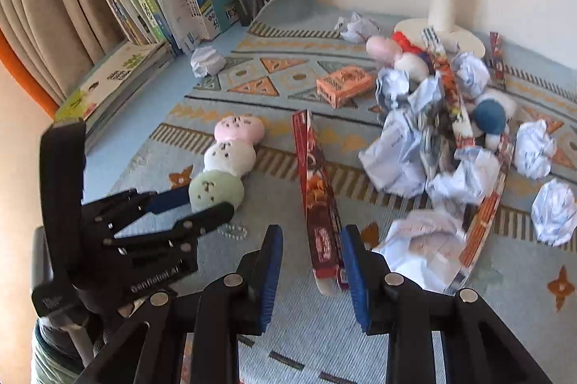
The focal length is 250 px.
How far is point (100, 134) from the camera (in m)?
0.343
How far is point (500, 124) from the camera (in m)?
0.185
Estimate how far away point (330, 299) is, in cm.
16.2
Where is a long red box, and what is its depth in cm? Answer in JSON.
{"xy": [317, 205], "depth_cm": 18.1}
